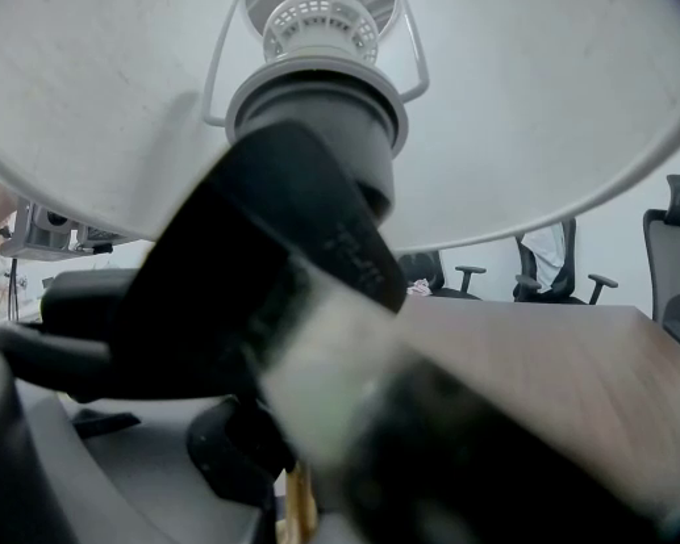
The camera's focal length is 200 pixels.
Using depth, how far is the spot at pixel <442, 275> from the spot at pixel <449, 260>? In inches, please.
about 5.5 inches
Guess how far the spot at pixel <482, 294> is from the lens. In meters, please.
about 1.427 meters
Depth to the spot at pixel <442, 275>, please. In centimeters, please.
about 152.7 centimeters
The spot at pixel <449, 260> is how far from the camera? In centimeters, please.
about 155.1 centimeters
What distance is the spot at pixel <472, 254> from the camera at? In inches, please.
about 56.3 inches
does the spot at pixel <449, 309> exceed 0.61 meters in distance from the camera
no
